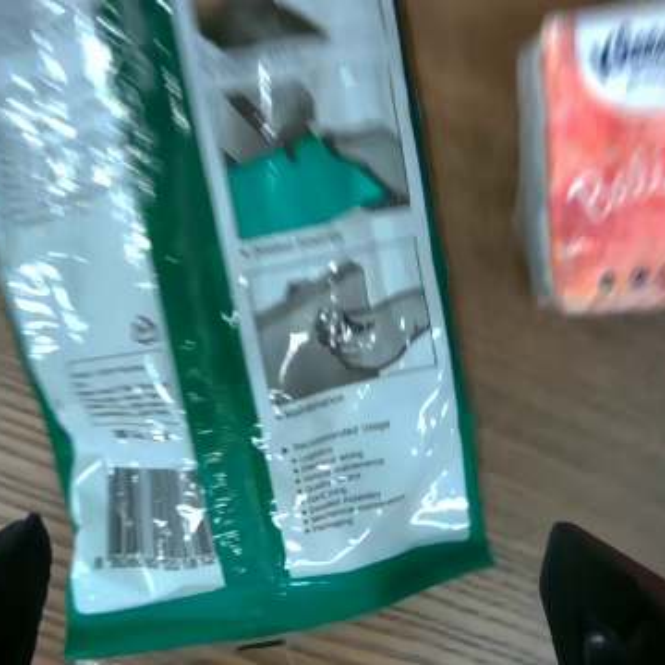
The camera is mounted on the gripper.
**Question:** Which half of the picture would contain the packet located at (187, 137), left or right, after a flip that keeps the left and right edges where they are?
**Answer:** left

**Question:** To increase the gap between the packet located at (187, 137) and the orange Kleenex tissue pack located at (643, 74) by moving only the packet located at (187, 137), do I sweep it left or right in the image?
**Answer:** left

